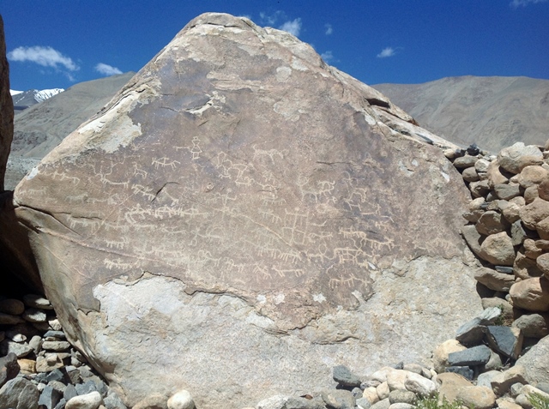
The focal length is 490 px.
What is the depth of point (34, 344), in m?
3.719
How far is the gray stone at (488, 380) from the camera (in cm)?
306.2
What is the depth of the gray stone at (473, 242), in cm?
408.2
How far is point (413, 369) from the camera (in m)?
3.332
